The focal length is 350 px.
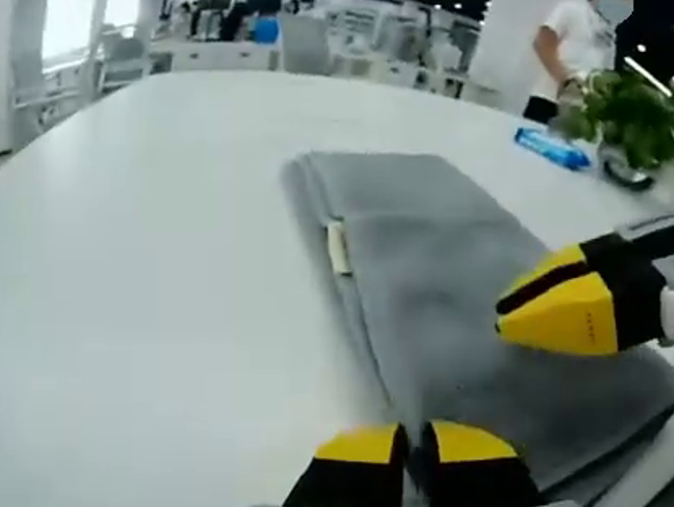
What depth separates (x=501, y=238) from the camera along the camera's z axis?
0.764 feet

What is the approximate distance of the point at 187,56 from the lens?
6.990ft

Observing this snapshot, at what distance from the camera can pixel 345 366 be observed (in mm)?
151

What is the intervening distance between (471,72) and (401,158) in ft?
13.285

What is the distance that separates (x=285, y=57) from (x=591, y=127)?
1319 millimetres

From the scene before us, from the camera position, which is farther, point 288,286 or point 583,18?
point 583,18

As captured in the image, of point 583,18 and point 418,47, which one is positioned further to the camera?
point 418,47

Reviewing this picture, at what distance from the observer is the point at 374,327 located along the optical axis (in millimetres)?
155

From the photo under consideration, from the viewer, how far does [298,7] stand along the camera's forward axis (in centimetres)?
446.4

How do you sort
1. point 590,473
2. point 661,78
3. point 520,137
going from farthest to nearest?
point 661,78 > point 520,137 > point 590,473

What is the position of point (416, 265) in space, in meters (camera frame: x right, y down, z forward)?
(0.046, 0.007, 0.195)

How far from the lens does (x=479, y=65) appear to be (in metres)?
3.348

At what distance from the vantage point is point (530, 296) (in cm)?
13.0

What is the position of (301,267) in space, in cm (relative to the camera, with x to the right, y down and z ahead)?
(-2.2, 0.8, 20.6)

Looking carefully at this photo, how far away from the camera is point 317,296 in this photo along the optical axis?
187 mm

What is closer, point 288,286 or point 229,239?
point 288,286

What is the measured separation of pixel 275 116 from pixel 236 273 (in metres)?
0.369

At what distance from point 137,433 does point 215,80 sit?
2.817 feet

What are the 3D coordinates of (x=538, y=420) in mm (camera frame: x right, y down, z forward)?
(82, 70, 113)

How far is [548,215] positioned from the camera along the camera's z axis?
335mm

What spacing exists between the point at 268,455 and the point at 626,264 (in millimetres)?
156

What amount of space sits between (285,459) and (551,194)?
45.5 centimetres

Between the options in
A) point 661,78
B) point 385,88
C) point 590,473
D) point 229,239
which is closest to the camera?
point 590,473
